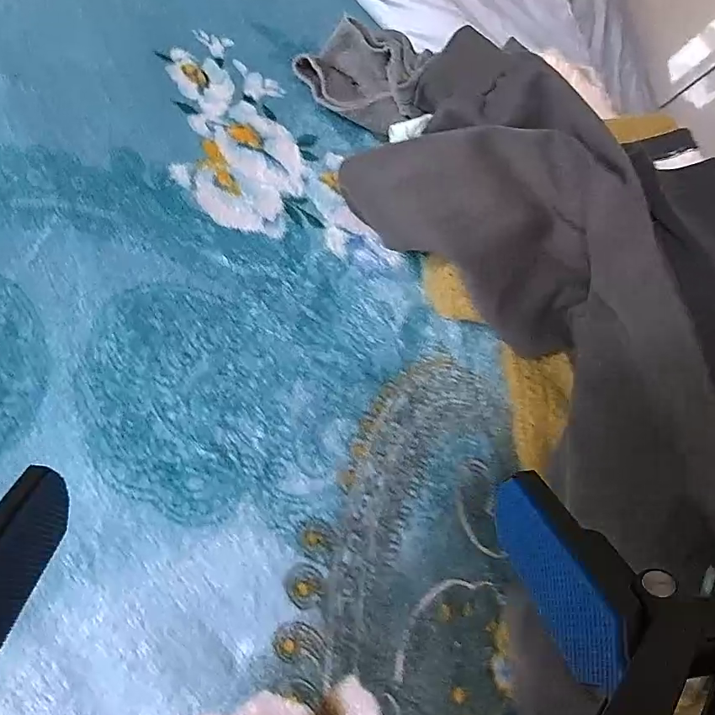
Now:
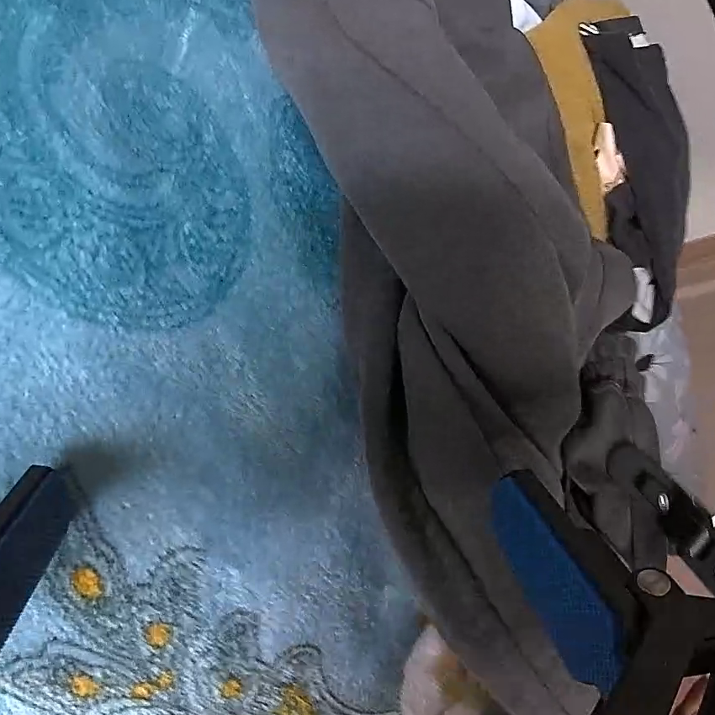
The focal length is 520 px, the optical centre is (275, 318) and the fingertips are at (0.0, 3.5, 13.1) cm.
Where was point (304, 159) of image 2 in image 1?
[128, 349]
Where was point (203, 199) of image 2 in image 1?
out of view
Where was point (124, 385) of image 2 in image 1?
out of view
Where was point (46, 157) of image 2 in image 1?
out of view
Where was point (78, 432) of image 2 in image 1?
out of view
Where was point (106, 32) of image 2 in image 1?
out of view
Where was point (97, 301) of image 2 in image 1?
out of view
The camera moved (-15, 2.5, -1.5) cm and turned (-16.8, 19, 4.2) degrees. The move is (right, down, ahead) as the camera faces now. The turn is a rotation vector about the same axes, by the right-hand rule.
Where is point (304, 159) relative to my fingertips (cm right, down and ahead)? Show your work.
Match in image 1: (128, 349)
Lens distortion: small
Corrected for the turn = (128, 349) rotated by (16.8, -19, -4.2) degrees = (-97, 205)
Parallax in x = -97 - 304 = -401 px
Pixels from centre = -97 - 275 = -372 px
Depth = (focal length · move right - pixels from centre · move ahead) / parallax = (520 · (-15) - (-372) · (-1.5)) / (-401) = (-7800 - 558) / (-401) = -8358 / (-401) = 20.8 cm
Right of the camera ≈ 1.2 cm
Down from the camera ≈ -6.6 cm
Offset = (right, down, depth) - fingertips = (1.2, -6.6, 20.8) - (0.0, 3.5, 13.1) = (1.2, -10.1, 7.7) cm
Between the fingers? no
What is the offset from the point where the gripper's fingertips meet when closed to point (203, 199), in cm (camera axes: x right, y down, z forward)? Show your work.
Match in image 1: out of view, so can't triangulate
Depth ≈ 16.3 cm
Right of the camera = (x - centre x) · depth / focal length = (203 - 275) · 16.3 / 520 = -2.3 cm
Down from the camera = (y - centre y) · depth / focal length = (199 - 318) · 16.3 / 520 = -3.7 cm
Offset = (right, down, depth) - fingertips = (-2.3, -3.7, 16.3) - (0.0, 3.5, 13.1) = (-2.3, -7.2, 3.2) cm
Between the fingers? no
